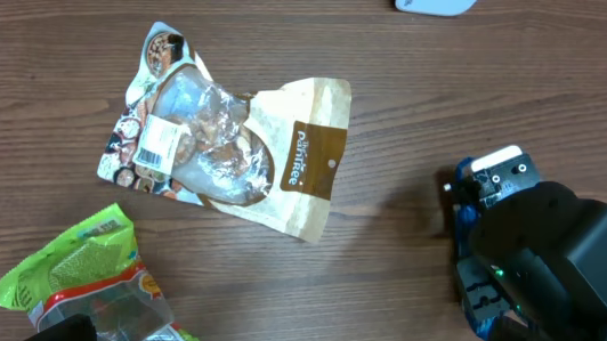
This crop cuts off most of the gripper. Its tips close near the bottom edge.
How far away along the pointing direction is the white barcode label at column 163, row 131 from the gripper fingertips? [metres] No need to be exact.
Around 0.26 m.
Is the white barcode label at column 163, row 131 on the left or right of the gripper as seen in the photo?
Left.
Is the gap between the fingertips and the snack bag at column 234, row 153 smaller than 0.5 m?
Yes.
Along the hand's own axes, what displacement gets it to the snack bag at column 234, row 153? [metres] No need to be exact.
Left by 0.05 m / down by 0.04 m / forward by 0.27 m.
